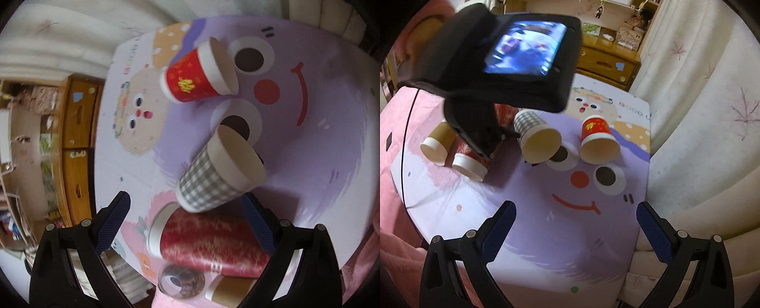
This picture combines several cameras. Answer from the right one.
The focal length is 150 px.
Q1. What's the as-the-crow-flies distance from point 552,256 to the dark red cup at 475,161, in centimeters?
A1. roughly 18.5 cm

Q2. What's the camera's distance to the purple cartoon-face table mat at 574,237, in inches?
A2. roughly 8.0 in

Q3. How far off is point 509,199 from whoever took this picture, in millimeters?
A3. roughly 215 mm

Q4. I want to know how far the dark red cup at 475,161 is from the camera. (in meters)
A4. roughly 0.187 m

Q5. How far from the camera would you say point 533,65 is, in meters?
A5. roughly 0.065 m

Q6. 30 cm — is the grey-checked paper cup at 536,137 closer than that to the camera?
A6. yes

